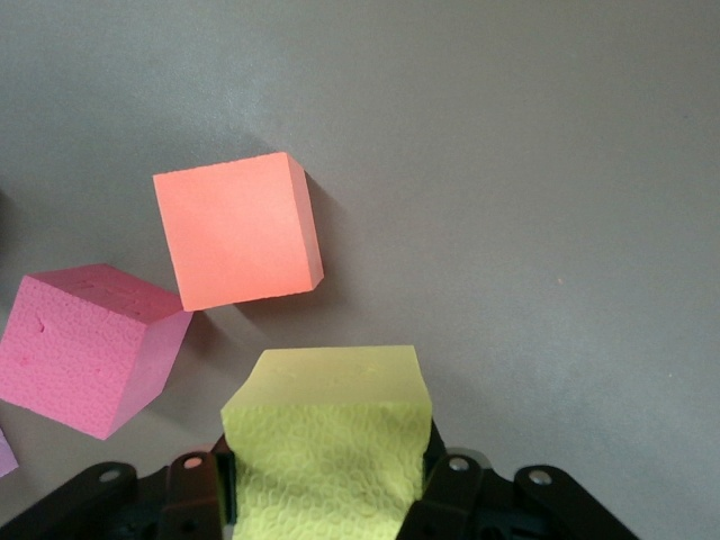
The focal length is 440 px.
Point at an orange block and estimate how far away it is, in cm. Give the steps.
Location: (239, 231)
Edges: (226, 162), (252, 301)
Size in pixels = sqrt((252 - 226)**2 + (301 - 162)**2) = 141 px
Actual size ~ 6.1 cm
Depth = focal length * actual size / size in pixels = 440 * 6.1 / 141 = 19.0 cm
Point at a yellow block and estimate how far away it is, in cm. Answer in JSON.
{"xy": [324, 432], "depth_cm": 12.1}
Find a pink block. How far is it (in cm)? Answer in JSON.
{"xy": [91, 348], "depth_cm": 19.6}
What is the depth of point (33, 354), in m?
0.196
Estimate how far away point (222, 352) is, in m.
0.257
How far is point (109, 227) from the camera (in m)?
0.250
